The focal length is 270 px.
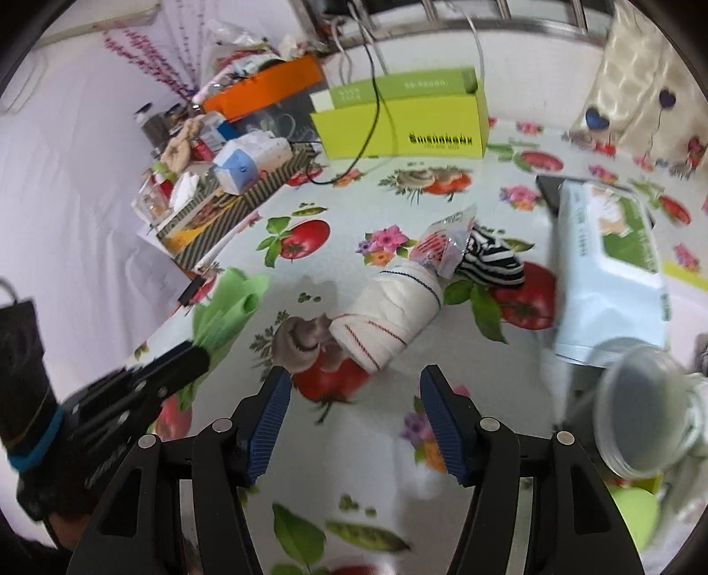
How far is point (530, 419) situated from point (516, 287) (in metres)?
0.101

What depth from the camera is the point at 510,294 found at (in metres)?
0.187

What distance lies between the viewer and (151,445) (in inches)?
2.37

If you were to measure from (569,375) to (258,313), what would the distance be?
0.275 metres

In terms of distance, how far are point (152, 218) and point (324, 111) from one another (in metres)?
0.522

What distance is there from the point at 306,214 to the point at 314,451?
283 millimetres

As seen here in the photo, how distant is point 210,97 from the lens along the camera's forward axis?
443 mm

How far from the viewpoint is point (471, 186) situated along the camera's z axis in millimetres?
279

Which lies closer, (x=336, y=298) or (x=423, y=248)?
(x=423, y=248)

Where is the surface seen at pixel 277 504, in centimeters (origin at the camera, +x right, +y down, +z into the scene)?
(-5.3, 14.2, 14.6)

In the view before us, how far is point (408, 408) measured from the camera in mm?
165

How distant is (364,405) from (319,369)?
4.7cm

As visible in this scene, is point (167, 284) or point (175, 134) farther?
point (167, 284)

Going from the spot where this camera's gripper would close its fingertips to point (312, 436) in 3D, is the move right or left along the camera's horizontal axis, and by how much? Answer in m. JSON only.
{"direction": "left", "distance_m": 0.030}

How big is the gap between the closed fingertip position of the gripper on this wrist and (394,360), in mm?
67

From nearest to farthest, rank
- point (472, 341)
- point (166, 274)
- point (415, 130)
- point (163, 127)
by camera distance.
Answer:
point (472, 341), point (415, 130), point (163, 127), point (166, 274)

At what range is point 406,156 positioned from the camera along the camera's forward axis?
0.369 metres

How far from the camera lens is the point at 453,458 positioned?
7.2cm

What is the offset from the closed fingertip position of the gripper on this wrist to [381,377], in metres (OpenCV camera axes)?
(0.019, 0.017, 0.055)

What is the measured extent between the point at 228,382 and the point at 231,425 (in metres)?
0.169

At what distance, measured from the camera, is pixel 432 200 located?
283mm

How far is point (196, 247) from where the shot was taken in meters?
0.370

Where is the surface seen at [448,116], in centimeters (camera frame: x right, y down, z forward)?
(12.6, -24.5, 28.5)

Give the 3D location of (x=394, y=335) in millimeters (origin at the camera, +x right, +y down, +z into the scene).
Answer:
(25, 21, 168)

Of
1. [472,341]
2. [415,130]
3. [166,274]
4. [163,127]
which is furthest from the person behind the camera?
[166,274]

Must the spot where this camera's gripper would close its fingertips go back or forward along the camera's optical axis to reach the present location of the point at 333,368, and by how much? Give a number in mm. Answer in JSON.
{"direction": "forward", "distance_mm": 71}

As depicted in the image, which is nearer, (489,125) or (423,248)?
(423,248)
